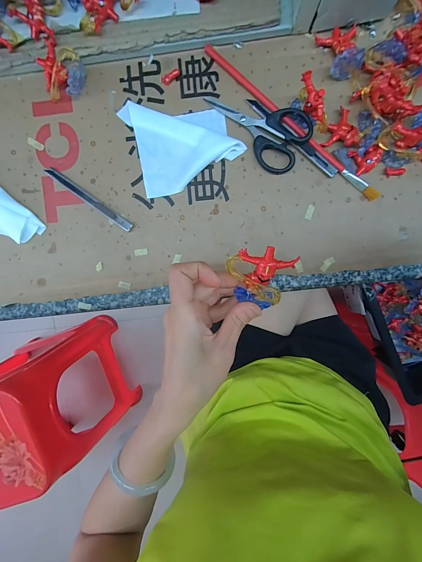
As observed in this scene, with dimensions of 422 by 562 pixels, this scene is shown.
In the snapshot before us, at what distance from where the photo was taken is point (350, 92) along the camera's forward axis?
0.30 metres

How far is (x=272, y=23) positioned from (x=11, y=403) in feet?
2.84

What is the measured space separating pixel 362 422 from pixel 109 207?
1.429ft

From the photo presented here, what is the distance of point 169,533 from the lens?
8.29 inches

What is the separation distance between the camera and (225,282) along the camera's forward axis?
0.22 m

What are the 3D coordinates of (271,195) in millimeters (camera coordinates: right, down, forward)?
(73, -103, 313)

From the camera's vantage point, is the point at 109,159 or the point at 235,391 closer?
the point at 109,159

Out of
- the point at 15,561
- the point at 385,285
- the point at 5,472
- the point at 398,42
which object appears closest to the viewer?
the point at 398,42

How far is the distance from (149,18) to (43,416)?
2.748 ft

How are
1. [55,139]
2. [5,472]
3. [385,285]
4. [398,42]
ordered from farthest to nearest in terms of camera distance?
[5,472] → [385,285] → [55,139] → [398,42]

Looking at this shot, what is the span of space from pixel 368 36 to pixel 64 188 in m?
0.40

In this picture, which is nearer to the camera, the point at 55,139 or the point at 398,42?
the point at 398,42

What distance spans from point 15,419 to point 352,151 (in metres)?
0.86

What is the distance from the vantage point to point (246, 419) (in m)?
0.34

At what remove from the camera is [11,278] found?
12.84 inches

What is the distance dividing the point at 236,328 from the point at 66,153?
0.30 meters

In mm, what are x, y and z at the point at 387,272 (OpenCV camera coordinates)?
(219, -11, 322)

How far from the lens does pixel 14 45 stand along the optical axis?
0.965ft

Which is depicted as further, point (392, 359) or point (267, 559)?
point (392, 359)

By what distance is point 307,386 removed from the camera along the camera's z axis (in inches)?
14.25

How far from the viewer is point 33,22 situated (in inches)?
11.10

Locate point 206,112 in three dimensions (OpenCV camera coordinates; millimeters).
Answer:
(-6, -202, 310)

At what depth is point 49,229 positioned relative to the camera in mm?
322
